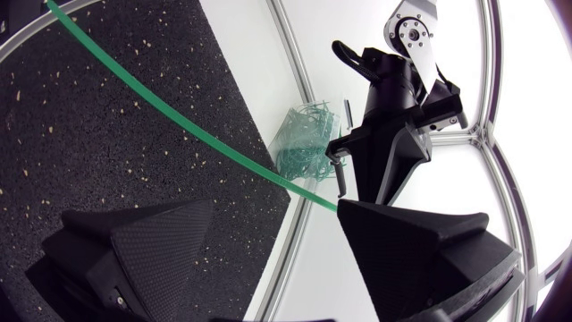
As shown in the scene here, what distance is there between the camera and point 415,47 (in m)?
0.157

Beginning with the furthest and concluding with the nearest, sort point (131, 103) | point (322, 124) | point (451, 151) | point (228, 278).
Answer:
point (451, 151) > point (322, 124) > point (228, 278) > point (131, 103)

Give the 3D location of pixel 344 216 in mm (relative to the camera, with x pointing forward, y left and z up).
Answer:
(93, -33, -32)

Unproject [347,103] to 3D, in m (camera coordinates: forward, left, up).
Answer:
(0.597, -0.217, 0.149)

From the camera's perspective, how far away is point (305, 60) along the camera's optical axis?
2.230 feet

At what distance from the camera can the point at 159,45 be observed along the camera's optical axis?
0.221 meters

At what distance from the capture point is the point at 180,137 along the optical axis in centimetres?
26.3

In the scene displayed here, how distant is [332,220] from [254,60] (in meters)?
0.528

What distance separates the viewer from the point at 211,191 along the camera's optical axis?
1.021ft

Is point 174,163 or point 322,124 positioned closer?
point 174,163

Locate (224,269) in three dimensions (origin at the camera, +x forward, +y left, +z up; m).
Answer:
(0.315, 0.096, -0.215)

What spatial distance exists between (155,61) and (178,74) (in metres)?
0.044

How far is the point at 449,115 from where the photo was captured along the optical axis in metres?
0.116

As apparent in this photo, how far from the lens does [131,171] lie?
0.193m

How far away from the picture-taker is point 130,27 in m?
0.174

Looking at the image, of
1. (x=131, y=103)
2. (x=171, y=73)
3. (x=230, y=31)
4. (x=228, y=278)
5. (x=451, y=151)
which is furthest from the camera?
(x=451, y=151)

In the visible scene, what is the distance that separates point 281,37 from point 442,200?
766 millimetres

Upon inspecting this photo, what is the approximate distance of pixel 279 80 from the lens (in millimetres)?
578

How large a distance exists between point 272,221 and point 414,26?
1.558ft

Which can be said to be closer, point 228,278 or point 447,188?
point 228,278

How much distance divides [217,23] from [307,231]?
62.4 centimetres
